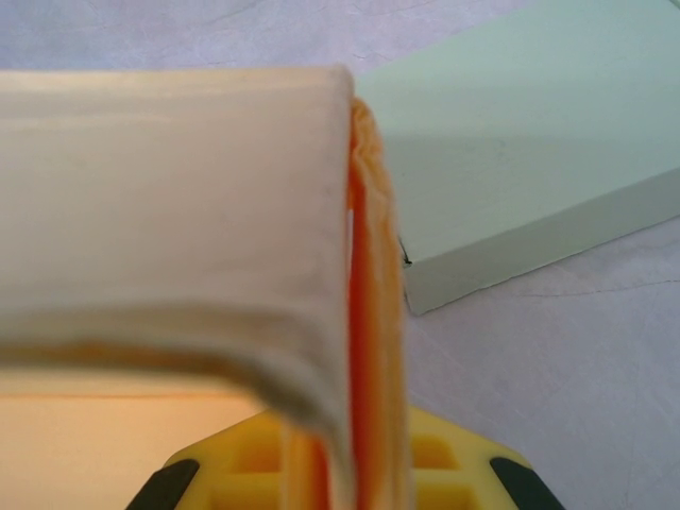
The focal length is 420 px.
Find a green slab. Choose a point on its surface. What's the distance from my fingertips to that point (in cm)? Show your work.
Where the fingertips would meet: pixel (341, 413), depth ≈ 9.3 cm
Green slab: pixel (529, 128), depth ≈ 16.0 cm
Forward = object depth - fingertip depth = 16.0 - 9.3 = 6.7 cm
Right of the fingertips ≈ 7.3 cm
Down from the fingertips ≈ -8.5 cm
Straight-line distance = √(forward² + right² + down²) = √(6.7² + 7.3² + (-8.5)²) = 13.1 cm
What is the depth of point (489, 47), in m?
0.18
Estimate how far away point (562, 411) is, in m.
0.15
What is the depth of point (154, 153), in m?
0.15
